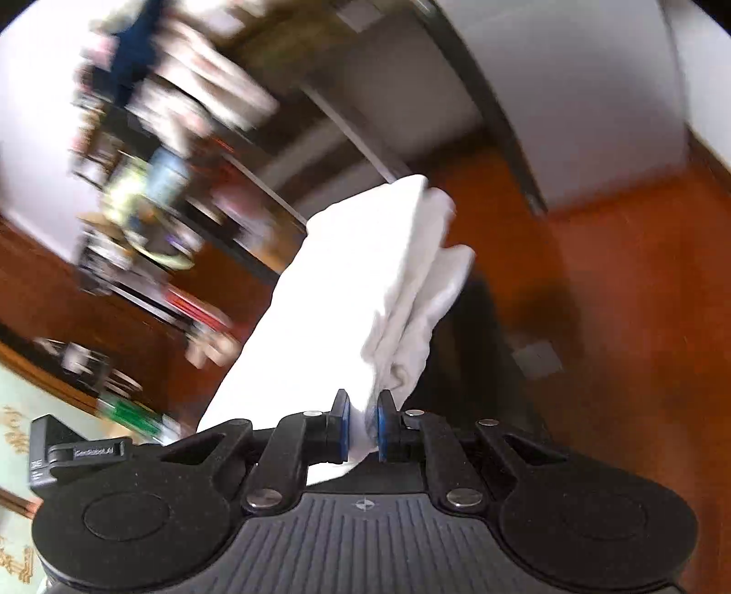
The camera depth at point (161,477) is 0.055 m.
The range from the camera to point (368,135) is 1.103 m.
As far as I can tell, point (309,174) is 1.197 m from the camera.
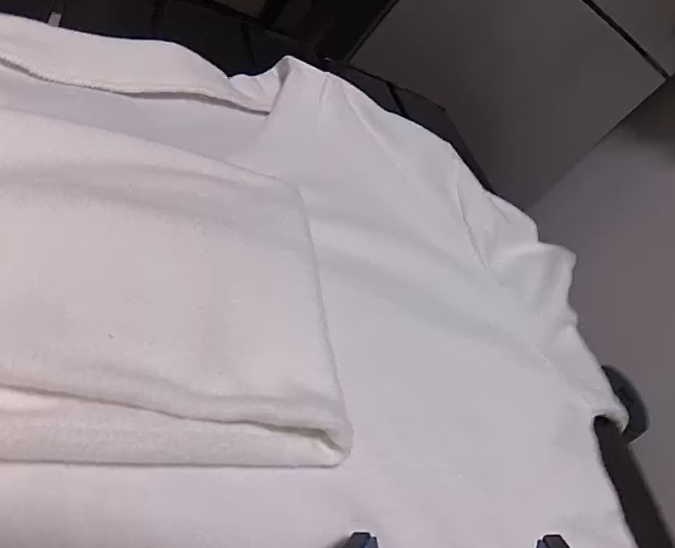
The camera depth at point (274,213) is 0.222 m.
The range from the camera to point (201,201) is 0.208 m.
As far as I can tell, point (56,404) is 0.138 m from the camera.
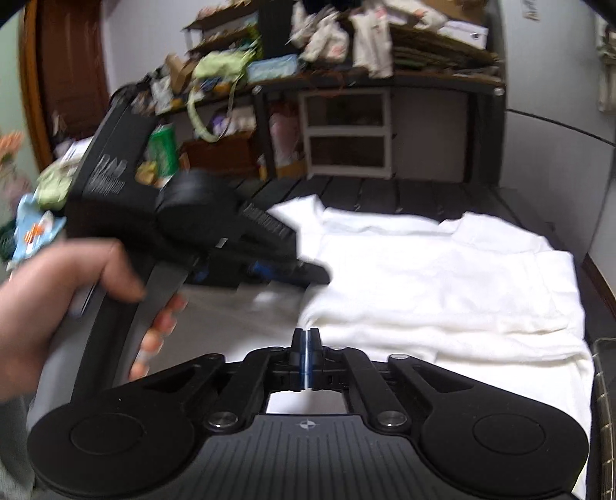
The camera depth at point (203,186) is 0.121 m.
The range from the camera to point (272,379) is 0.093 m.
As far as I can tell, point (505,303) is 0.181 m from the camera.
